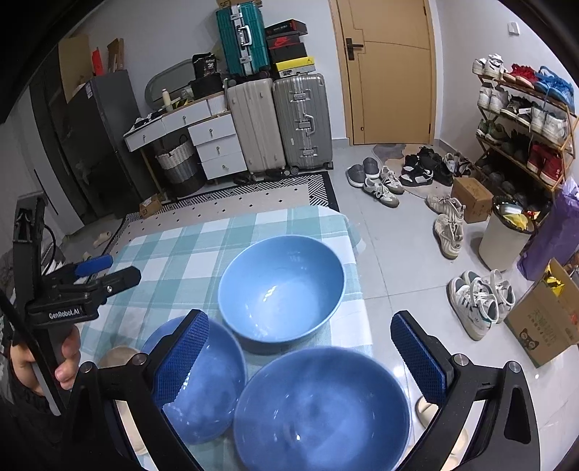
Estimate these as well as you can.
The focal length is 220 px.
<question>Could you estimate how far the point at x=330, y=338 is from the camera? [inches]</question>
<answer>13.9 in</answer>
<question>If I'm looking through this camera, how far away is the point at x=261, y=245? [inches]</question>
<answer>15.6 in</answer>
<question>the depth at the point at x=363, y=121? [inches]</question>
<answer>84.0 in</answer>
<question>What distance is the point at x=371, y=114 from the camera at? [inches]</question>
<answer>81.4 in</answer>
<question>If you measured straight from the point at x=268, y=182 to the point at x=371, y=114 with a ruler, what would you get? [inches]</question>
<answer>56.4 in</answer>
